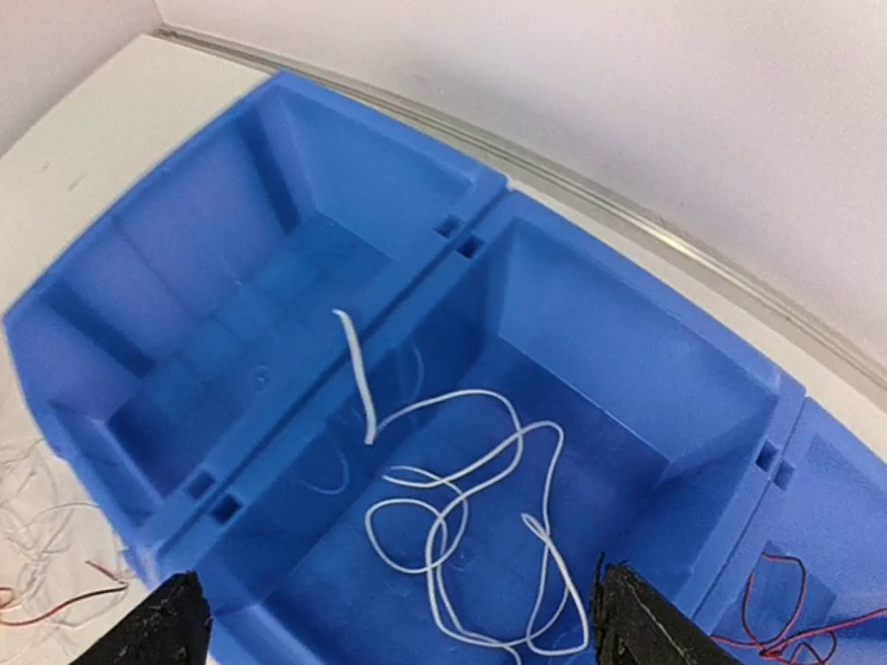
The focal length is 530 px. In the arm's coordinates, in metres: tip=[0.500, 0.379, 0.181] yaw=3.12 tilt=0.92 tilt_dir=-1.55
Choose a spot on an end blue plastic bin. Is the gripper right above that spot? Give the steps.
End blue plastic bin: pixel (178, 325)
Spot straight below the gripper: (420, 590)
Error right in the image ~ -0.145 m
Error up in the image ~ 0.152 m
Image right, in the arm's axes = (cos(yaw), sin(yaw)) = (cos(3.12), sin(3.12)) = (-1.000, 0.022)
Image up, in the arm's axes = (-sin(yaw), cos(yaw)) = (-0.022, -1.000)
Move = error right * image right + error up * image up = -0.145 * (-1.000, 0.022) + 0.152 * (-0.022, -1.000) = (0.142, -0.155) m
Target = tip + move = (0.500, 0.379) + (0.142, -0.155) = (0.642, 0.224) m
Distance to move = sqrt(0.142**2 + (-0.155)**2) = 0.210 m
Lined up (within 0.02 m)? 0.210 >= 0.02, so no
